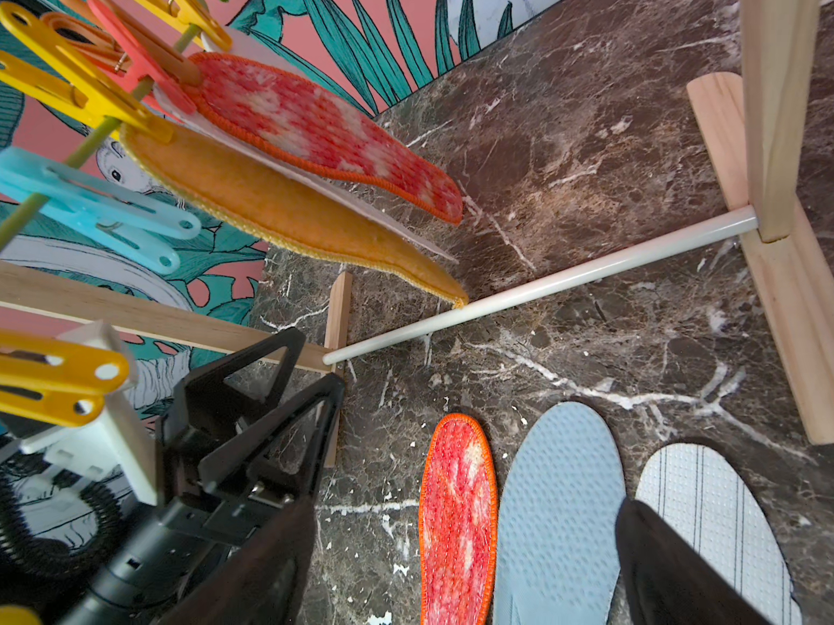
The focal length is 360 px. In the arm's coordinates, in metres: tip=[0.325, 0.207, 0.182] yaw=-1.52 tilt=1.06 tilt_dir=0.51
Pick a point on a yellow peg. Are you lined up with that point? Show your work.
Yellow peg: at (183, 12)
Where the gripper would land if it went straight down: (639, 503)
Error right in the picture ≈ -0.133 m
Error up in the picture ≈ 0.232 m
Picture right, in the arm's axes = (cos(yaw), sin(yaw)) = (cos(-1.52), sin(-1.52)) = (0.051, -0.999)
Picture up, in the arm's axes = (-sin(yaw), cos(yaw)) = (0.999, 0.051)
Move = error right × picture right + error up × picture up = -0.133 × (0.051, -0.999) + 0.232 × (0.999, 0.051) = (0.225, 0.145) m
New position = tip + move = (0.325, 0.207) + (0.225, 0.145) = (0.550, 0.352) m
Distance to move = √(0.225² + 0.145²) = 0.268 m
Lined up (within 0.02 m)? 0.268 ≥ 0.02, so no
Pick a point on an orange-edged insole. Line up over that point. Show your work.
Orange-edged insole: at (460, 484)
Where the gripper would land if it went straight down: (639, 503)
Error right in the picture ≈ -0.131 m
Error up in the picture ≈ 0.009 m
Picture right, in the arm's axes = (cos(yaw), sin(yaw)) = (cos(-1.52), sin(-1.52)) = (0.051, -0.999)
Picture up, in the arm's axes = (-sin(yaw), cos(yaw)) = (0.999, 0.051)
Move = error right × picture right + error up × picture up = -0.131 × (0.051, -0.999) + 0.009 × (0.999, 0.051) = (0.002, 0.131) m
New position = tip + move = (0.325, 0.207) + (0.002, 0.131) = (0.327, 0.338) m
Distance to move = √(0.002² + 0.131²) = 0.131 m
Already lined up (within 0.02 m)? 0.131 ≥ 0.02, so no
